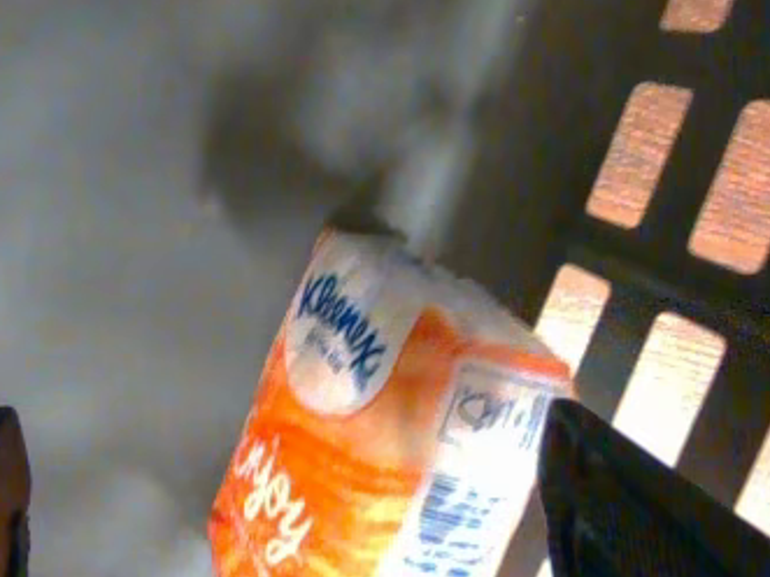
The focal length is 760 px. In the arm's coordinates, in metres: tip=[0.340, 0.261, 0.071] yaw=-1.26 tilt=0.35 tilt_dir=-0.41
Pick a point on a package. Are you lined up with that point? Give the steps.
Package: at (382, 471)
Going straight down, the gripper lands at: (213, 279)
Error right in the image ≈ 0.019 m
Error up in the image ≈ -0.016 m
Image right, in the arm's axes = (cos(yaw), sin(yaw)) = (cos(-1.26), sin(-1.26)) = (0.306, -0.952)
Image up, in the arm's axes = (-sin(yaw), cos(yaw)) = (0.952, 0.306)
Move = error right × image right + error up × image up = 0.019 × (0.306, -0.952) + (-0.016) × (0.952, 0.306) = (-0.009, -0.023) m
New position = tip + move = (0.340, 0.261) + (-0.009, -0.023) = (0.331, 0.238) m
Distance to move = √((-0.009)² + (-0.023)²) = 0.025 m
Lined up (within 0.02 m)? 0.025 ≥ 0.02, so no
